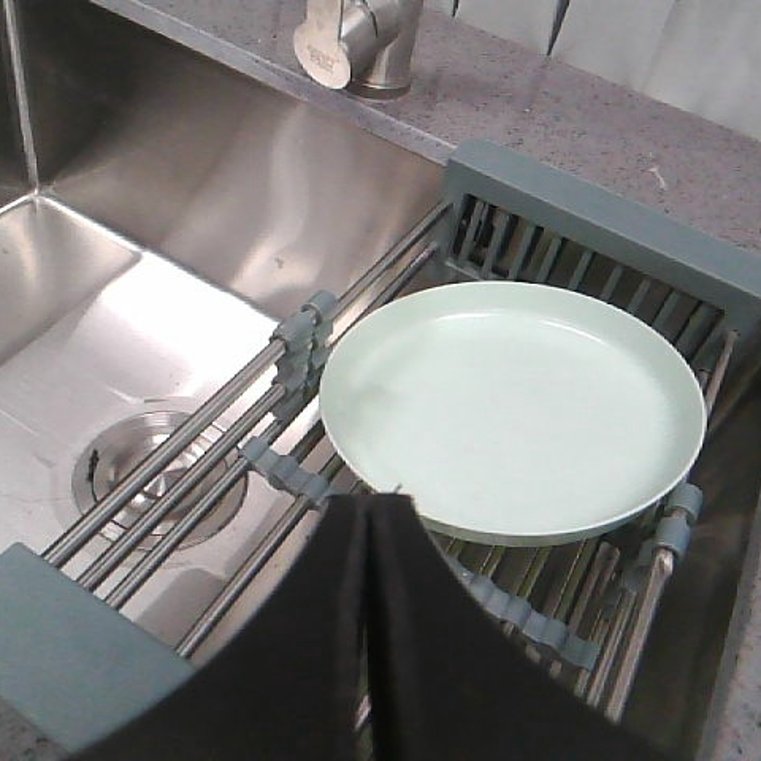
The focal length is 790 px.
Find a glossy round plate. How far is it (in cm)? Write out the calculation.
Pixel: (533, 416)
Edge pixels: (321, 413), (704, 413)
Apparent span = 704 − 321 = 383 px
Real span ≈ 16.5 cm
Distance = focal length × real span / apparent span = 790 × 16.5 / 383 = 34.0 cm
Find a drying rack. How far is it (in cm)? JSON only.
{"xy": [511, 217], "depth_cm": 44.9}
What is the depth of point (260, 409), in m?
0.336
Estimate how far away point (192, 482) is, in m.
0.297
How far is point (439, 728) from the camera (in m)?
0.062
